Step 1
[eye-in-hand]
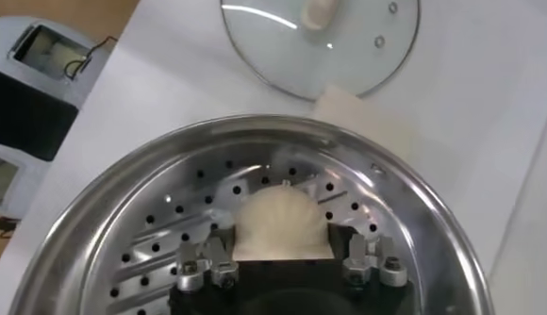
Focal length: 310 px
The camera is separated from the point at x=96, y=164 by 38.1 centimeters.
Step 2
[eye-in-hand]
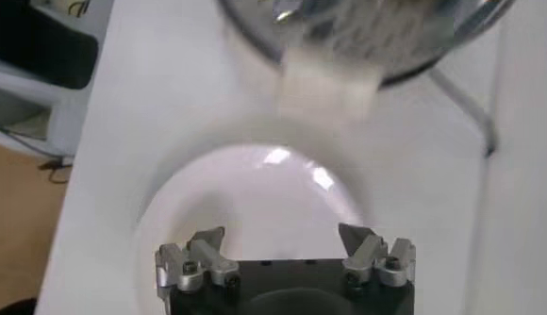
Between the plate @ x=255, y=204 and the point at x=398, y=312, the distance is 31.0 centimeters.
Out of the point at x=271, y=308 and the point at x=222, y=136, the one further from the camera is the point at x=222, y=136.
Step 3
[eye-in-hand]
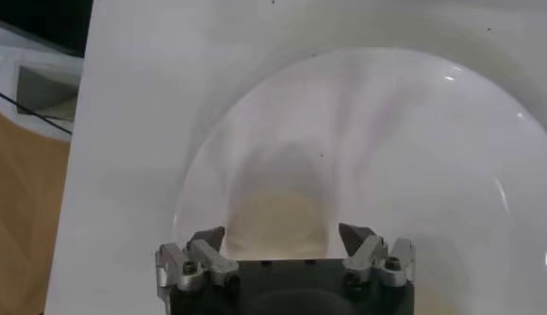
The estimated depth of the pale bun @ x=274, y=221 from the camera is 25.4 centimeters.
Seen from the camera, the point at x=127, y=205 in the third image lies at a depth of 26.0 centimeters.
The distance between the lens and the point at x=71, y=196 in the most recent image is 26.1 centimeters.
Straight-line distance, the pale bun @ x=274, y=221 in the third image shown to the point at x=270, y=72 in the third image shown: 12.4 centimeters.
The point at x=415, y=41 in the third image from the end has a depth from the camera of 43.6 centimeters.
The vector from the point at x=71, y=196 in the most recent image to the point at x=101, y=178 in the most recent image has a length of 3.0 centimeters.
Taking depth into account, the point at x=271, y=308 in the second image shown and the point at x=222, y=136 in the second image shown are 33.3 centimeters apart.
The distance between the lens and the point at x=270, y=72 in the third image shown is 26.6 centimeters.
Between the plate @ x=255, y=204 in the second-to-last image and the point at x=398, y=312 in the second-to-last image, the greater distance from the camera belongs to the plate @ x=255, y=204 in the second-to-last image.
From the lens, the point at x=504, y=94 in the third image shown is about 24.3 centimeters away.
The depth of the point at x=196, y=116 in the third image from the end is 39.9 centimeters.
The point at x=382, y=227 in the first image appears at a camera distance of 27.1 centimeters.
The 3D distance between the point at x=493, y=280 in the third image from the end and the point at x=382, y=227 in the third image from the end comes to 27.8 centimeters.
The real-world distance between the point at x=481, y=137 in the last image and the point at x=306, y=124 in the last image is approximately 14.4 centimeters.
